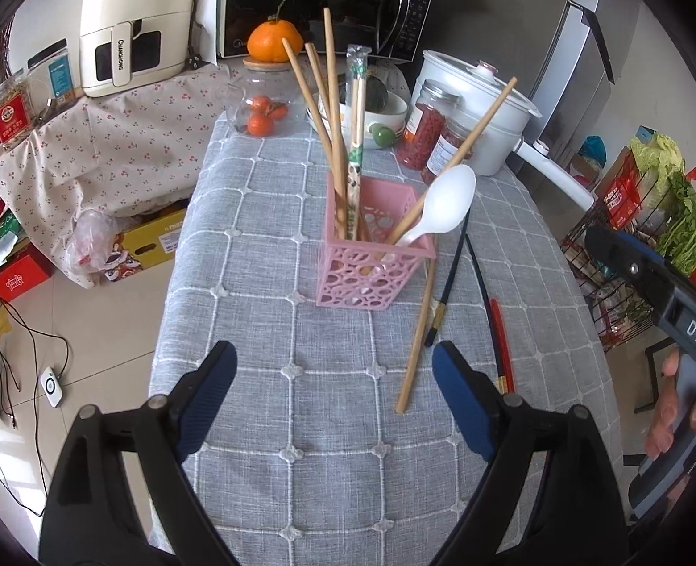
[request] Assess if the white spoon at (444, 203) is at a larger distance from the camera than the orange at (267, 102). Yes or no?
[reply] No.
[request] For this image, determine the depth of the pink lattice utensil holder at (372, 263). (in millimeters)
[reply] 195
[request] The point at (436, 330) is how far from the camera, in millimeters?
[reply] 259
[request] The point at (202, 179) — depth, in millimeters?
[reply] 329
[request] Does the point at (390, 389) or the point at (462, 211) sit farther from the camera?
[reply] point at (390, 389)
[request] Give the 3D distance separating the point at (390, 389) and the orange at (267, 102). (in millimeters)
[reply] 426
